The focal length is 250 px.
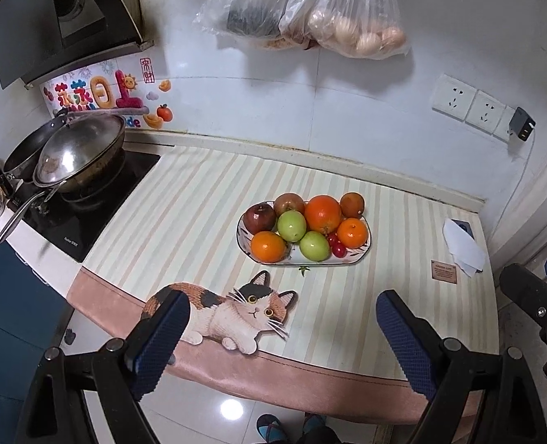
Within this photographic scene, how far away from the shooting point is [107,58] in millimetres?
431

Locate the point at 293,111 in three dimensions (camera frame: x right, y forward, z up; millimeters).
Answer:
(47, 554, 263)

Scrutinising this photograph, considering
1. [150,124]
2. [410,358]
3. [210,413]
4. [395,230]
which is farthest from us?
[210,413]

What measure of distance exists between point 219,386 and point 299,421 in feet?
2.675

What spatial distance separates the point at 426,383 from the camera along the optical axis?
60 millimetres

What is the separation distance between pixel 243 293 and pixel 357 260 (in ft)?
0.736

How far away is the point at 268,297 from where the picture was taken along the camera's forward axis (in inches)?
17.39

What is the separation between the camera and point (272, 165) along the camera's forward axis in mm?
667

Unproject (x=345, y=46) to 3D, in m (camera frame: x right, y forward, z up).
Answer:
(0.118, 0.333, 0.296)

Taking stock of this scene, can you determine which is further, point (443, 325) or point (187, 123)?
point (187, 123)

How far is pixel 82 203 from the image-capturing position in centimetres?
55.4

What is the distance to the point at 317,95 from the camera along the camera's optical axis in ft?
1.655

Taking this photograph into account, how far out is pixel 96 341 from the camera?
3.316 ft

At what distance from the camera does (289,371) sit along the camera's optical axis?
0.358 m

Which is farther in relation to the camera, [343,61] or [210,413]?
[210,413]

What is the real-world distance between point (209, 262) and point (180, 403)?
0.896 metres

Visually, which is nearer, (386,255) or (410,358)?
(410,358)

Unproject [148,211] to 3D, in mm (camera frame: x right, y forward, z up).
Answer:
(-309, 566, 26)

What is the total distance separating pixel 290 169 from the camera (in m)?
0.658

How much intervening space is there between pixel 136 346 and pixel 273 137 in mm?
626

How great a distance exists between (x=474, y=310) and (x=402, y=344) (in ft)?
1.724

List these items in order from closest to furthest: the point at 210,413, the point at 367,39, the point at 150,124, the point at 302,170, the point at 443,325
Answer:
1. the point at 367,39
2. the point at 443,325
3. the point at 302,170
4. the point at 150,124
5. the point at 210,413

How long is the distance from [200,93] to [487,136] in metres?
0.728
